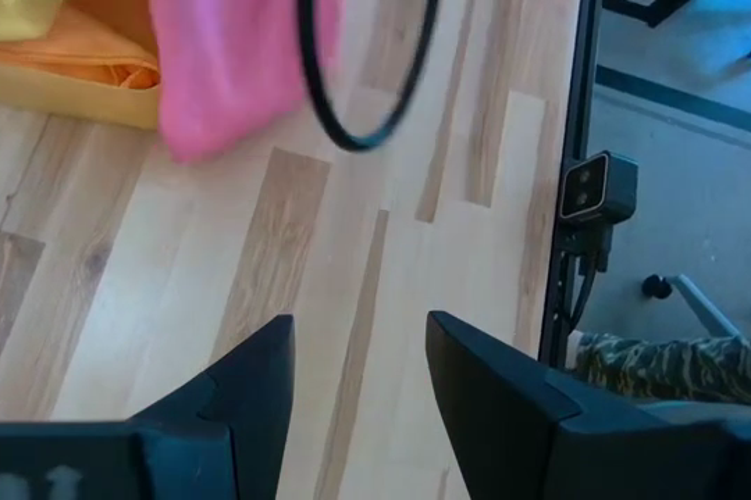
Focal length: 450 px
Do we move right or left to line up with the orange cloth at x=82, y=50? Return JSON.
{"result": "left"}
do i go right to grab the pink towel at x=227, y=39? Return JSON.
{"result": false}
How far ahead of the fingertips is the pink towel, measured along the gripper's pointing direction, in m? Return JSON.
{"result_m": 0.202}
